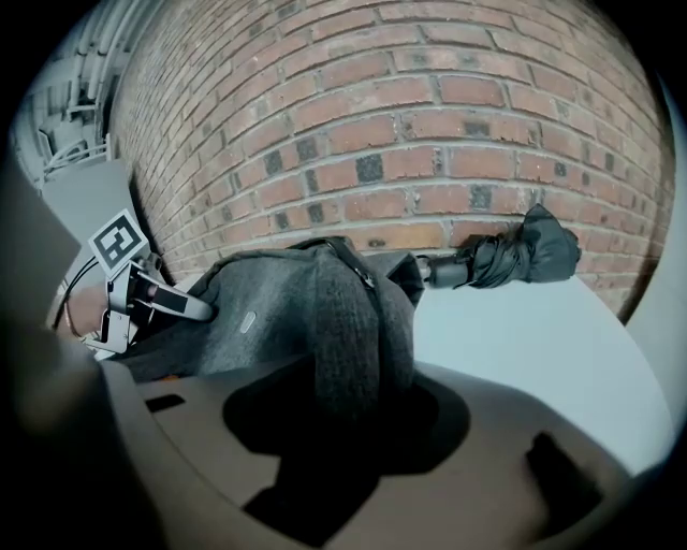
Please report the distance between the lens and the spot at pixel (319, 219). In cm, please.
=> 30.6
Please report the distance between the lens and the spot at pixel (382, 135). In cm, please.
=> 20.3
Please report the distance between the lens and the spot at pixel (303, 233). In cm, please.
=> 33.2
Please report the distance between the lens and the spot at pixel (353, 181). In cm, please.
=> 25.2
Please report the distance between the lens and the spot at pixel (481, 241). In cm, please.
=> 17.0
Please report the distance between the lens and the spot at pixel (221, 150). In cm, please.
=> 27.3
